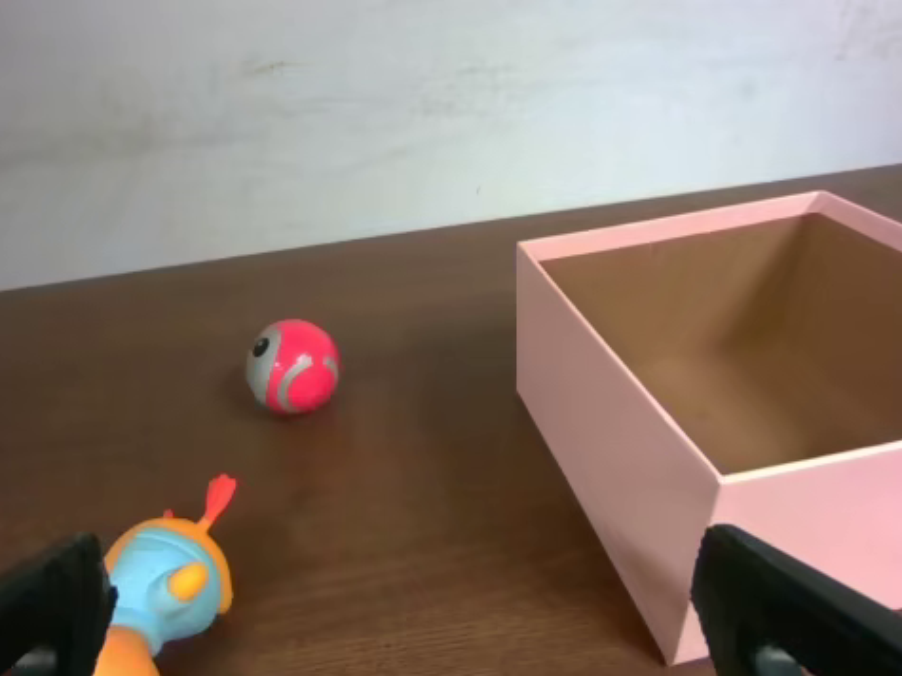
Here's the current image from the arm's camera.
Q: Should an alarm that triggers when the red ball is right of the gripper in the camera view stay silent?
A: yes
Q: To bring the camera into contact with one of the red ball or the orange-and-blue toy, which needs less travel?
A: the orange-and-blue toy
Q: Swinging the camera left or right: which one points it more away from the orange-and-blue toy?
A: right
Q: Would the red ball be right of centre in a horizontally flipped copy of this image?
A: yes
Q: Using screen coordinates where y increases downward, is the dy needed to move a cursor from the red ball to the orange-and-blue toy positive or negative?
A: positive
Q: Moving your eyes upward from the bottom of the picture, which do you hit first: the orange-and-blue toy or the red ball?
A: the orange-and-blue toy
